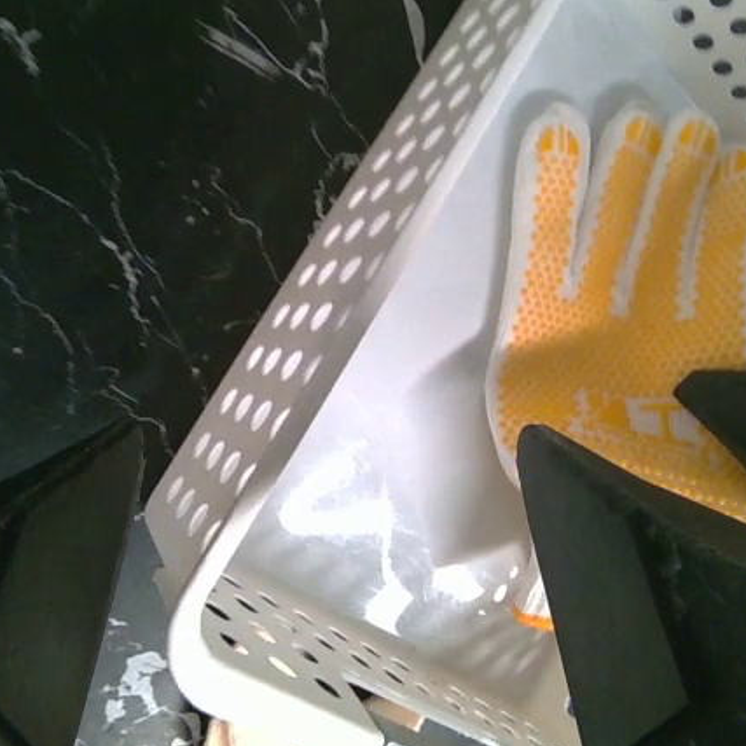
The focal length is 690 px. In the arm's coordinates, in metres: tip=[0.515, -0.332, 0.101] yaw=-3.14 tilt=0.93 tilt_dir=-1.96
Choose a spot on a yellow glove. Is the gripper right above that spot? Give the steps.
Yellow glove: pixel (650, 273)
Where the gripper would land: (228, 407)
Gap right in the image ≈ 0.163 m
Gap up in the image ≈ 0.047 m
Image right, in the arm's axes = (cos(yaw), sin(yaw)) = (cos(-3.14), sin(-3.14)) = (-1.000, -0.002)
Image up, in the arm's axes = (-sin(yaw), cos(yaw)) = (0.002, -1.000)
Move = gap right · image right + gap up · image up = 0.163 · (-1.000, -0.002) + 0.047 · (0.002, -1.000) = (-0.163, -0.047) m
New position = tip + move = (0.515, -0.332) + (-0.163, -0.047) = (0.352, -0.379) m
Distance to move = √((-0.163)² + (-0.047)²) = 0.170 m
Lined up (within 0.02 m)? 0.170 ≥ 0.02, so no
